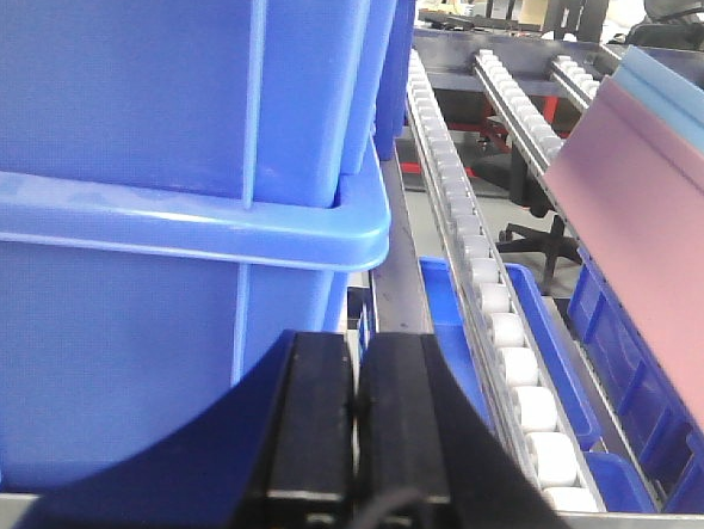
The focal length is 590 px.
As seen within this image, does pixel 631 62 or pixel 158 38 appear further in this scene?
pixel 631 62

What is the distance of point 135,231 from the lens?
7.73 inches

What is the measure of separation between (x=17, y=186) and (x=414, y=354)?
15.2cm

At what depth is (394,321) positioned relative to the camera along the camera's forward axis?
1.354 ft

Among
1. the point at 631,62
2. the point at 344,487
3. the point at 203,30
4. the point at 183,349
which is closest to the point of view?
the point at 344,487

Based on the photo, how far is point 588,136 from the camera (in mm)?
567

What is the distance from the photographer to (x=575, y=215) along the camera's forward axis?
54.7 centimetres

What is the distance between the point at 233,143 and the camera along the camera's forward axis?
19.7cm

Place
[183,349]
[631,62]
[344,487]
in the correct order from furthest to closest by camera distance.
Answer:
1. [631,62]
2. [183,349]
3. [344,487]

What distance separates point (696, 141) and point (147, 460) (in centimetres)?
42.8

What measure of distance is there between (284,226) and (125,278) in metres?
0.068

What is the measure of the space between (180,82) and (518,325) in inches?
13.30

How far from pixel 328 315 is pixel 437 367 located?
0.493ft

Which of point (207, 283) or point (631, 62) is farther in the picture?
point (631, 62)

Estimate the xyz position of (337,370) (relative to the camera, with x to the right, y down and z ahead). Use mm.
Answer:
(-3, 19, 104)

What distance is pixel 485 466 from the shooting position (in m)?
0.077

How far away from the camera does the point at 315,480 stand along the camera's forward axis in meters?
0.078

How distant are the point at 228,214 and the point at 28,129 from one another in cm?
7.1

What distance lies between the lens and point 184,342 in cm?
24.3

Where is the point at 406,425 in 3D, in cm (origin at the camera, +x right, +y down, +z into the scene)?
(0.8, 2.3, 8.7)

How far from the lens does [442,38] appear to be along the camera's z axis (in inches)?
45.25

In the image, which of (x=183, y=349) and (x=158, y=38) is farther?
(x=183, y=349)

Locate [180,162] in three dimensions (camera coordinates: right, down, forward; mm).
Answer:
(-58, -35, 200)
